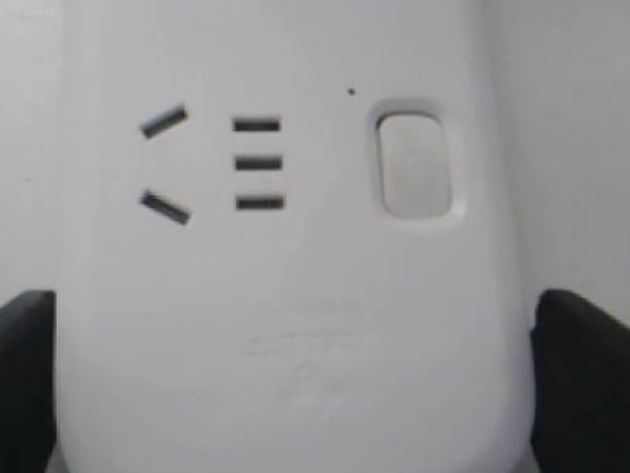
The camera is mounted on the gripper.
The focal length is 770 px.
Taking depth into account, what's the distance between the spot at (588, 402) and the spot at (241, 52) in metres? Close to 0.073 m.
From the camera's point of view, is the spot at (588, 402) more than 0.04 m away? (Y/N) Y
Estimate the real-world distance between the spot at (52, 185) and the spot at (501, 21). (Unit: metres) Just about 0.098 m.
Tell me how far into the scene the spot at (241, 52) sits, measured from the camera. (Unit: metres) Maybe 0.124 m.
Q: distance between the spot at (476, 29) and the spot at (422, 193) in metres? Around 0.033 m, point to point.
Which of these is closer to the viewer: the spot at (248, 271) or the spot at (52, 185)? The spot at (248, 271), I think.
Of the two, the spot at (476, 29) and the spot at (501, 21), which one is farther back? The spot at (501, 21) is further.
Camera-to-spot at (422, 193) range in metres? It's roughly 0.124 m from the lens.
